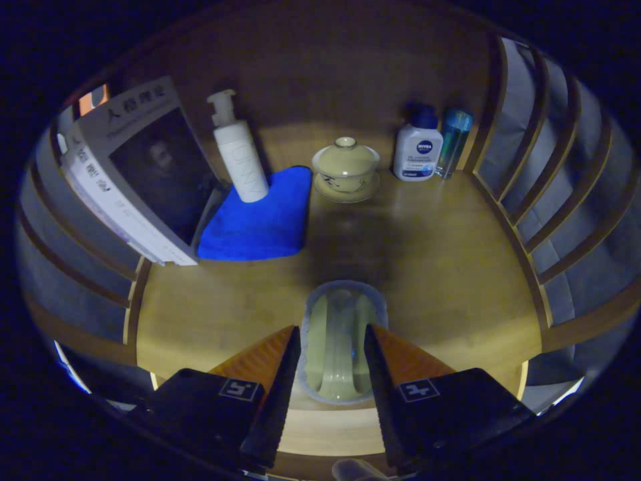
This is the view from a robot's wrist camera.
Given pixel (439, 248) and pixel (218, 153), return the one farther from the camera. I think pixel (218, 153).
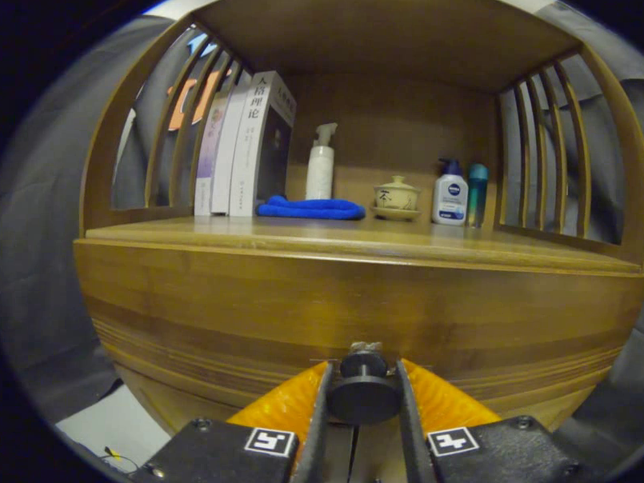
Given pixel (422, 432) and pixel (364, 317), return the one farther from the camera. I think pixel (364, 317).
